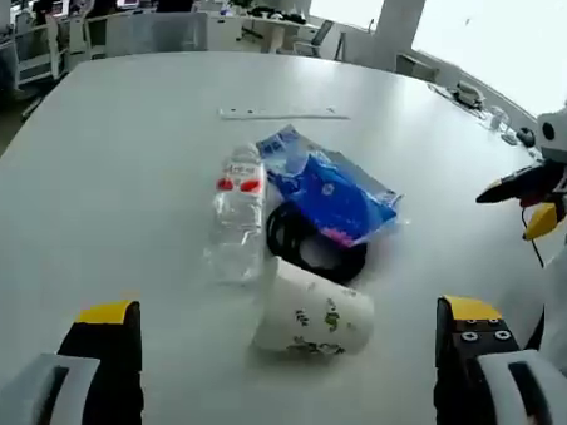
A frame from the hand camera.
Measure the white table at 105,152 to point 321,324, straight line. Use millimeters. 368
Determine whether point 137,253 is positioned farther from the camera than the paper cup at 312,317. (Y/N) Y
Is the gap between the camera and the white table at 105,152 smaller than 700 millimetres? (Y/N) Y
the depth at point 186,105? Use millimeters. 467
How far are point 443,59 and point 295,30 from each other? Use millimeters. 1936
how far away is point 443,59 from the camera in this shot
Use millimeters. 1980
